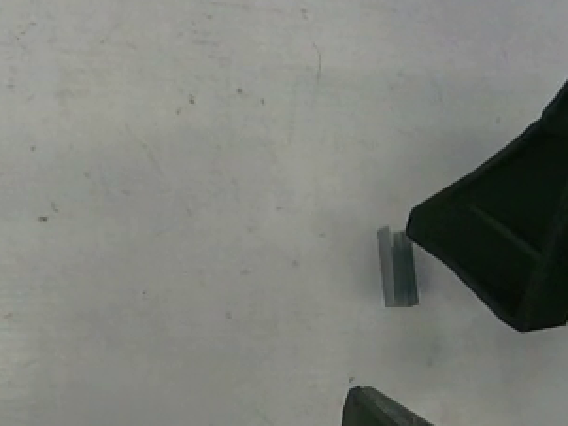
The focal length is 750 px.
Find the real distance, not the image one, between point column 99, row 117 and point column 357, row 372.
It comes to 0.152m.
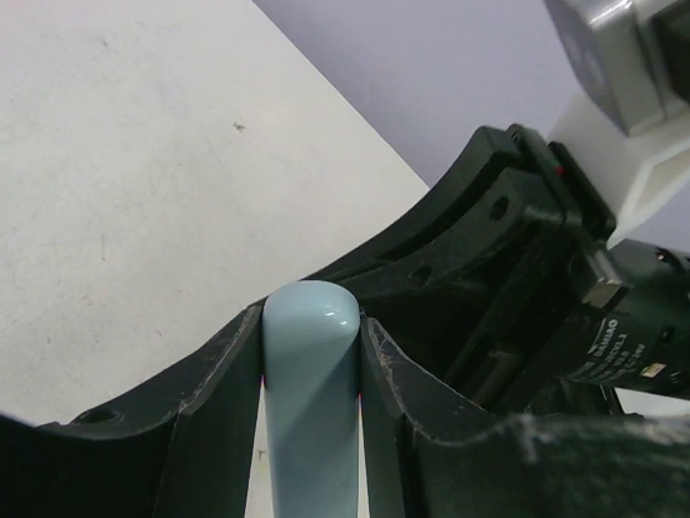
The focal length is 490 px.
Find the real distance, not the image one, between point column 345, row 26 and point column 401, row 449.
It comes to 0.640m.
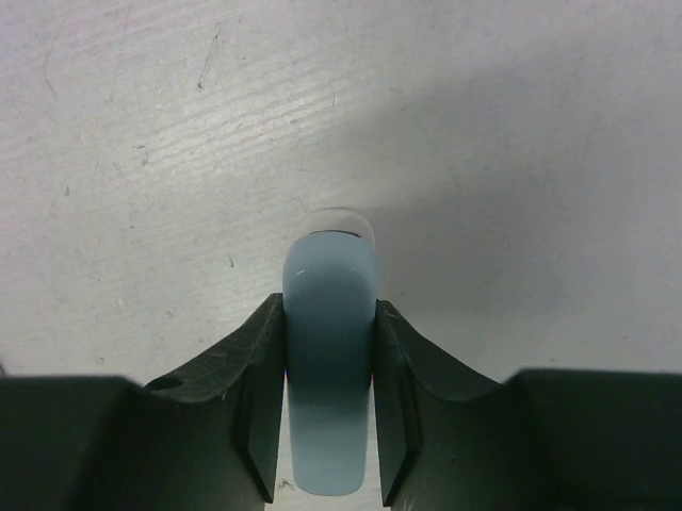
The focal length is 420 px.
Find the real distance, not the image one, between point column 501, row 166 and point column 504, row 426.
It comes to 0.130m.
